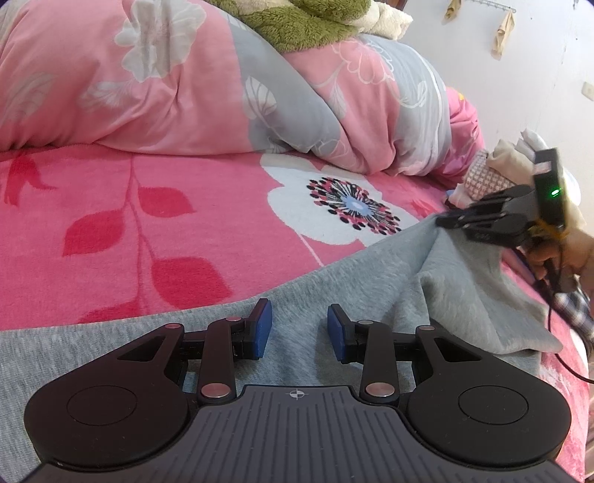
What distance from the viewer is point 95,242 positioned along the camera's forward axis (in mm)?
148

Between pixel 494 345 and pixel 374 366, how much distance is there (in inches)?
7.44

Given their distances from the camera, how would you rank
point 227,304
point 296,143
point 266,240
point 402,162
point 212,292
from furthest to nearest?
point 402,162 > point 296,143 > point 266,240 > point 212,292 > point 227,304

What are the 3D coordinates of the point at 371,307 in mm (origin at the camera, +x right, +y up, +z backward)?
(49, -42, -178)

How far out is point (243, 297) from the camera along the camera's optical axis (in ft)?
0.560

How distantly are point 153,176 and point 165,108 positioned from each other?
2.84 inches

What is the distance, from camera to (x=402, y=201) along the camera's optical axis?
1.470 ft

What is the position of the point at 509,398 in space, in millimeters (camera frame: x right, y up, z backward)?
(53, -38, -46)

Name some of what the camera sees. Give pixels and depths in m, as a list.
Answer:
- pink flowered bedsheet (148, 208): 0.197 m
- grey garment (370, 289): 0.192 m

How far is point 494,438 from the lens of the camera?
3.8 cm

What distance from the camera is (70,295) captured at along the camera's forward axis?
112 millimetres

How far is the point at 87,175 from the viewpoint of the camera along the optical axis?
189 mm

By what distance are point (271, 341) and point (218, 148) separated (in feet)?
0.776

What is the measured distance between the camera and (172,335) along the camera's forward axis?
8.6 centimetres

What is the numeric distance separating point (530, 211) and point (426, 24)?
1.906 metres

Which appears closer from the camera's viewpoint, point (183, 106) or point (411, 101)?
point (183, 106)

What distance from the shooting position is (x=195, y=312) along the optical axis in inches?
5.07

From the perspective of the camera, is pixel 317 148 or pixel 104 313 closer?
pixel 104 313
